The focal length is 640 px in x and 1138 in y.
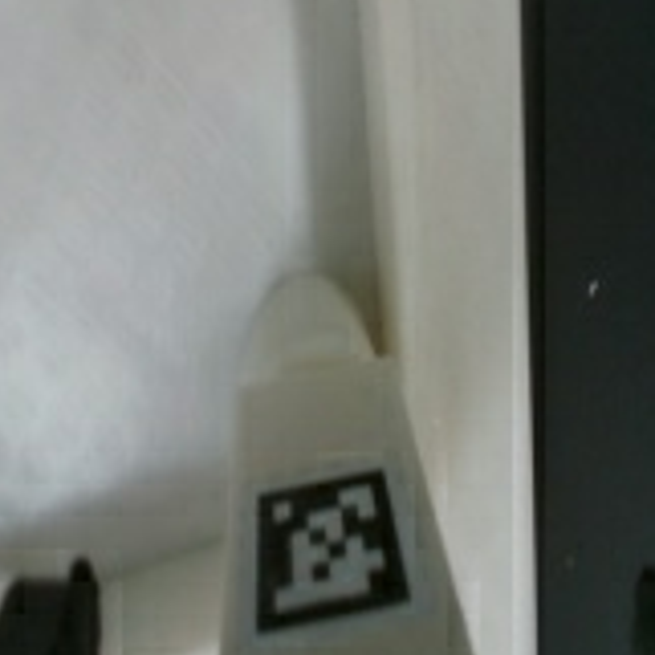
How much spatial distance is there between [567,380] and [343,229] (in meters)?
0.065

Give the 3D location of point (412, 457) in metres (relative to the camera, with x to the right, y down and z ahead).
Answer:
(0.013, 0.012, 0.102)

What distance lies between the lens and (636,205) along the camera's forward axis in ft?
0.531

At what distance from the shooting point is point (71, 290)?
0.474ft

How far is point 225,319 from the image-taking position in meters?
0.150

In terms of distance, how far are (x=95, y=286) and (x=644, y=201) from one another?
0.134m

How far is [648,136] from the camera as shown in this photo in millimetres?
159

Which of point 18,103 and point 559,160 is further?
point 559,160

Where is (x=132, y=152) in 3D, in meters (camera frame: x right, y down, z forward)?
(-0.043, -0.022, 0.140)

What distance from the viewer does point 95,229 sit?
143 millimetres

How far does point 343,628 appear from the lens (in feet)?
0.268

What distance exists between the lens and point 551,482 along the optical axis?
0.173 m

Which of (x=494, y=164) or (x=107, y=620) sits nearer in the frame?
(x=494, y=164)

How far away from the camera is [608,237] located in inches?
6.40

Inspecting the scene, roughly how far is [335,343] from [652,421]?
9.7 cm

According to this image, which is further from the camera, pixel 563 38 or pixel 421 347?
pixel 563 38

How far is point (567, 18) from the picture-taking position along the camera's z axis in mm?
151

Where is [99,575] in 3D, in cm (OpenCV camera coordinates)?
(-5.5, 3.4, 15.7)

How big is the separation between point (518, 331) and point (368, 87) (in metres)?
0.043

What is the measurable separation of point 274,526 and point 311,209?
6.1 centimetres
